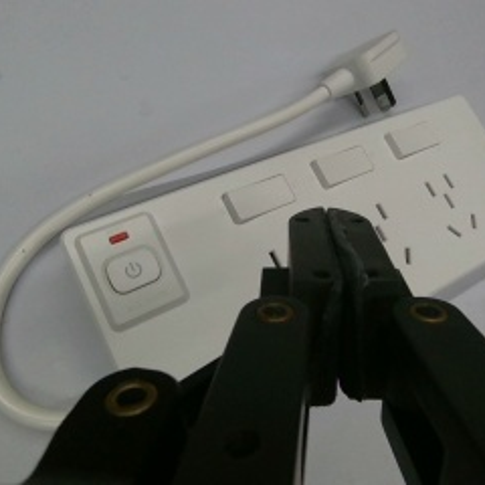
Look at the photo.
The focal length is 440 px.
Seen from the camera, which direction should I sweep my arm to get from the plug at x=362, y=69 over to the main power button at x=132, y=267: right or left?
left

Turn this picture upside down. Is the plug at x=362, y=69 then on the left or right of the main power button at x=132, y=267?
left

